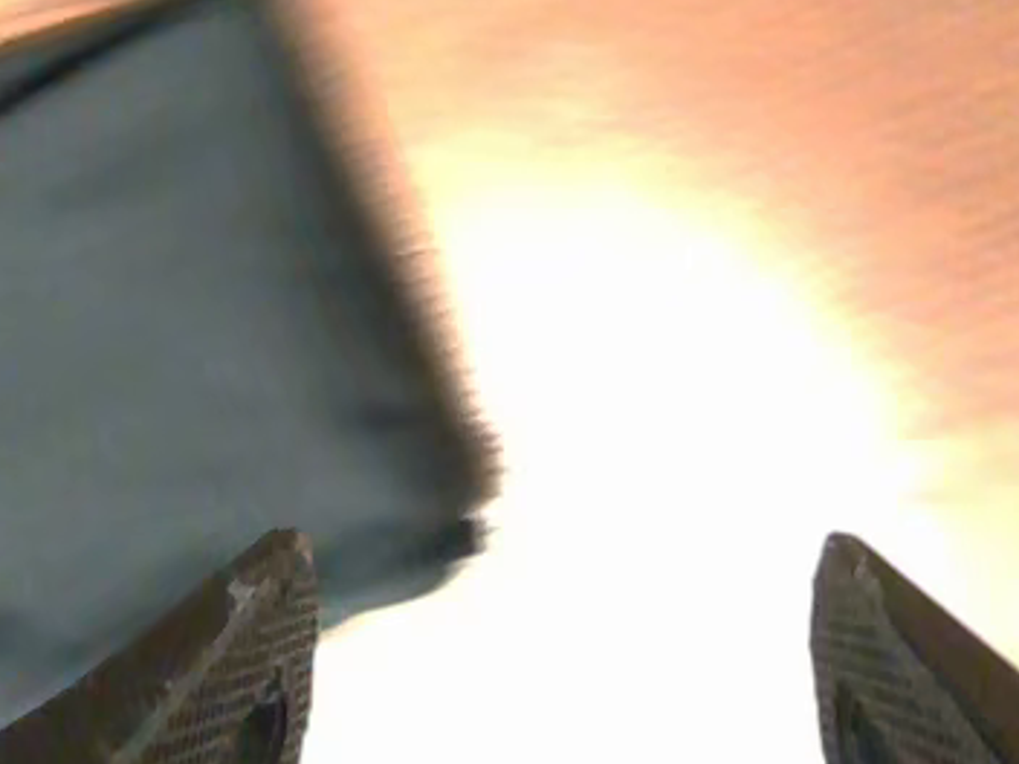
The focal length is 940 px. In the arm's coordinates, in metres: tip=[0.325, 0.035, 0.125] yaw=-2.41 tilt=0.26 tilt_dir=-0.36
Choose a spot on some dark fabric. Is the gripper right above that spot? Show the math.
Dark fabric: pixel (41, 363)
Where the gripper would land: (637, 298)
Error right in the picture ≈ -0.162 m
Error up in the picture ≈ -0.024 m
Picture right, in the arm's axes = (cos(yaw), sin(yaw)) = (cos(-2.41), sin(-2.41)) = (-0.744, -0.668)
Picture up, in the arm's axes = (-sin(yaw), cos(yaw)) = (0.668, -0.744)
Move = error right * picture right + error up * picture up = -0.162 * (-0.744, -0.668) + (-0.024) * (0.668, -0.744) = (0.104, 0.126) m
Goal = tip + move = (0.325, 0.035) + (0.104, 0.126) = (0.429, 0.161) m
Distance to move = sqrt(0.104^2 + 0.126^2) = 0.163 m
Lined up (within 0.02 m)? 0.163 >= 0.02, so no
